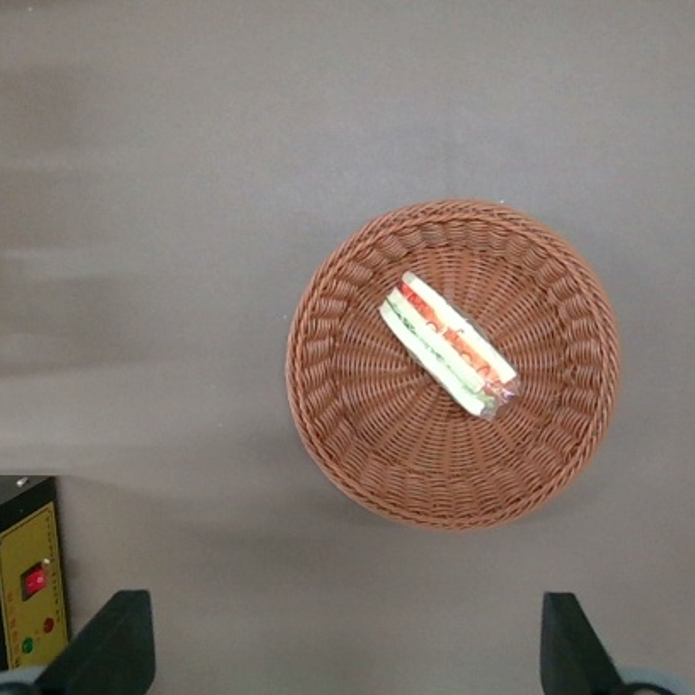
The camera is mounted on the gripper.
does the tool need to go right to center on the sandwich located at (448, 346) Yes
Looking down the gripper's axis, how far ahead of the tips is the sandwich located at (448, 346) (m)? Something like 0.381 m.
